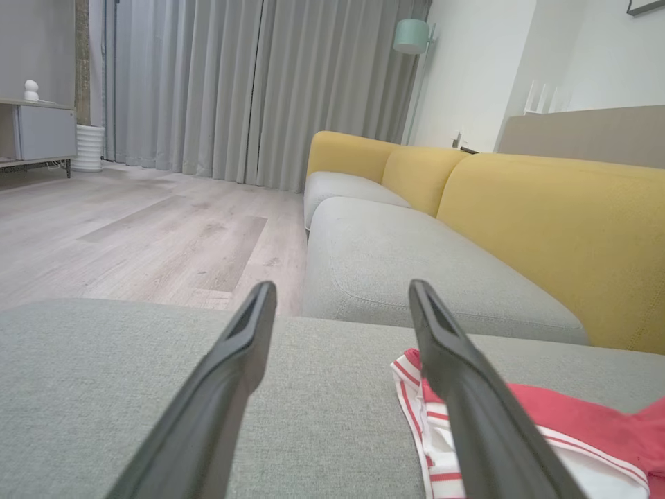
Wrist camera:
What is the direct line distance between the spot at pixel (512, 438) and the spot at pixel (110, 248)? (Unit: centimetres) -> Roughly 166.6 cm.
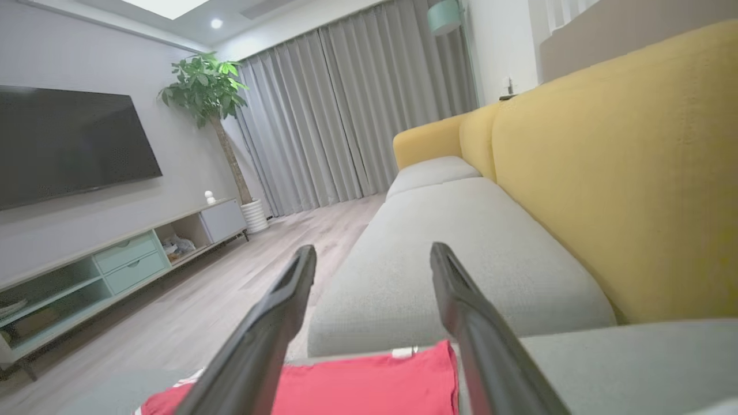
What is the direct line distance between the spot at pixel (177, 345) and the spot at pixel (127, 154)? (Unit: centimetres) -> Roughly 179.3 cm.
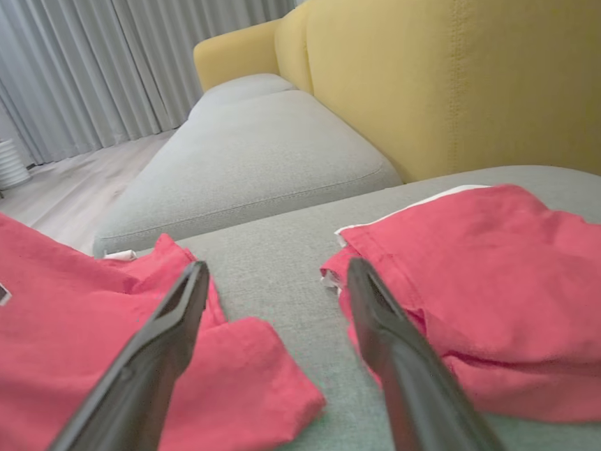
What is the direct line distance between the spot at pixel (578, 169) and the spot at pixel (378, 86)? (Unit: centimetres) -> Roughly 36.6 cm.
